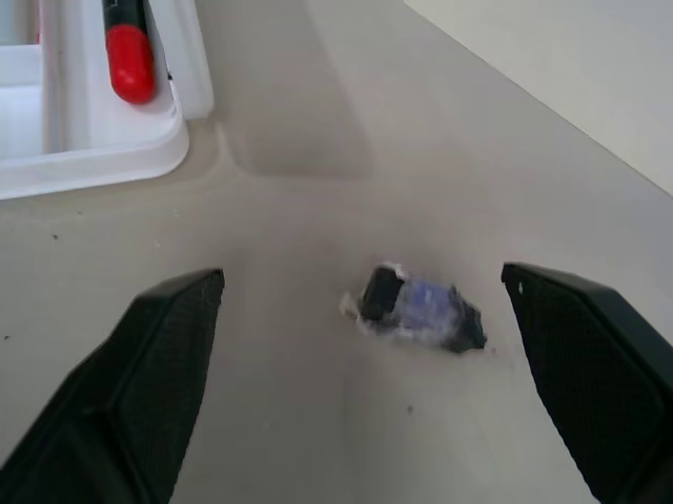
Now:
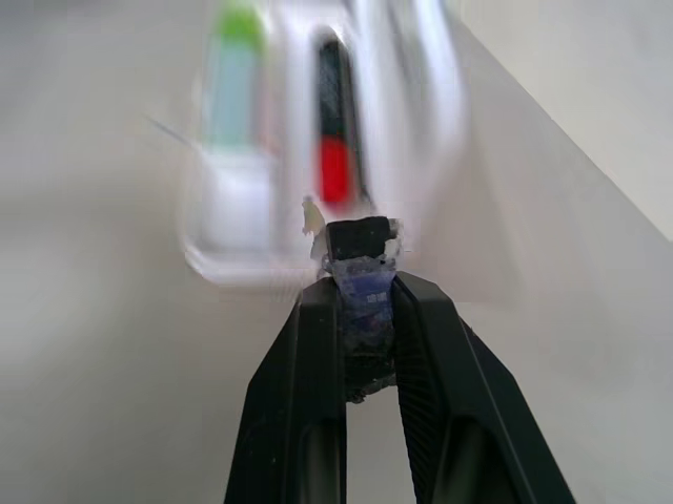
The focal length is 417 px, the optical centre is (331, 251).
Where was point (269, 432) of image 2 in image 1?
on the gripper
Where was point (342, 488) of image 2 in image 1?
on the gripper
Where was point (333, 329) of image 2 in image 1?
on the gripper
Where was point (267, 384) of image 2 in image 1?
on the gripper
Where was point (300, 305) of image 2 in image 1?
on the gripper
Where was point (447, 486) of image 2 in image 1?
on the gripper
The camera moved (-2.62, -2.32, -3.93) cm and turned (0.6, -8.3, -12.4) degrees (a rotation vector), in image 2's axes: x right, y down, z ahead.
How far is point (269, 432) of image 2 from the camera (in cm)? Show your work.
Same point in image 1: it moves with the camera, so can't triangulate
Estimated depth ~ 5.9 cm
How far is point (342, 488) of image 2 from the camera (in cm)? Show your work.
Same point in image 1: it moves with the camera, so can't triangulate
Estimated depth ~ 6.3 cm
